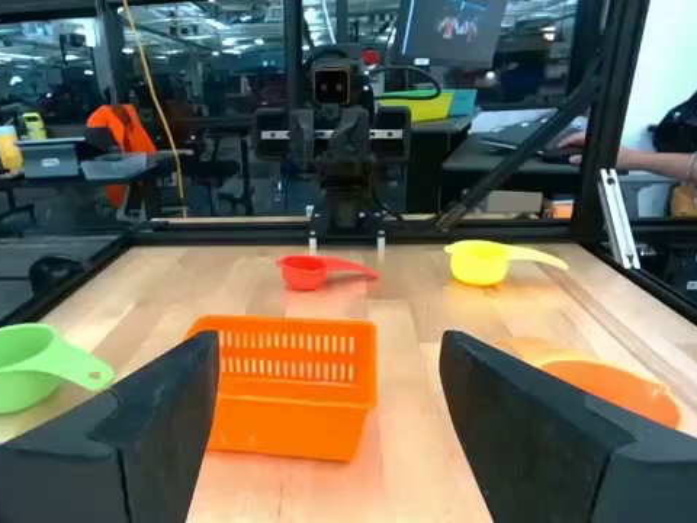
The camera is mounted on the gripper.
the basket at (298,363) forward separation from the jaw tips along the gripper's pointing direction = 10.1 inches
